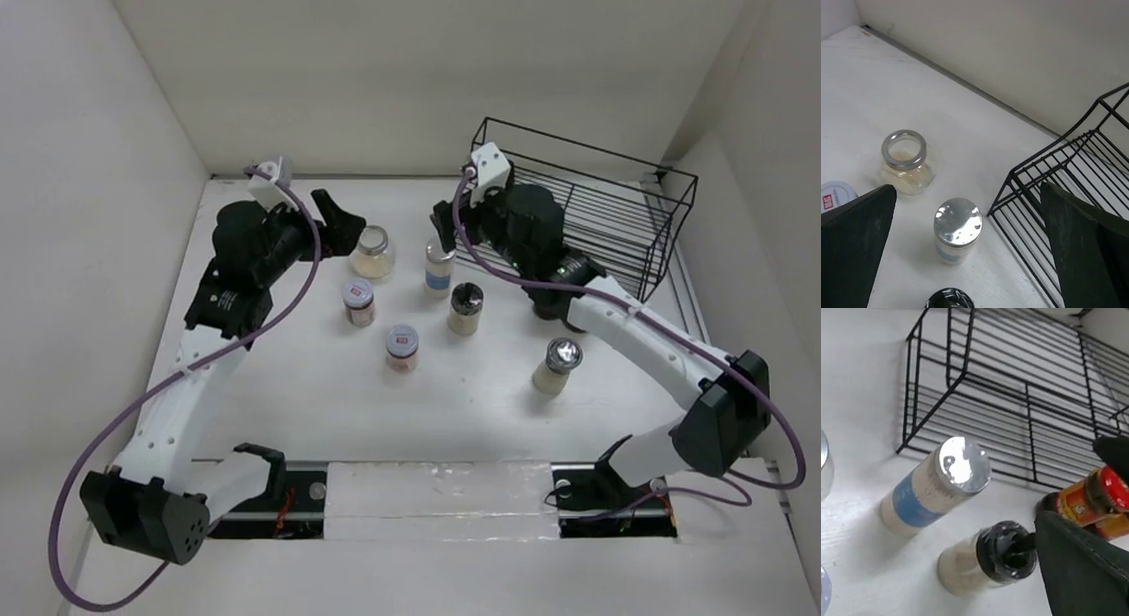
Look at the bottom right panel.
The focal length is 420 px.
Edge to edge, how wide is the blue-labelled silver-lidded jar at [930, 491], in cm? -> 5
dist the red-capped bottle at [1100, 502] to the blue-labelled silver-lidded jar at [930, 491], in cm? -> 24
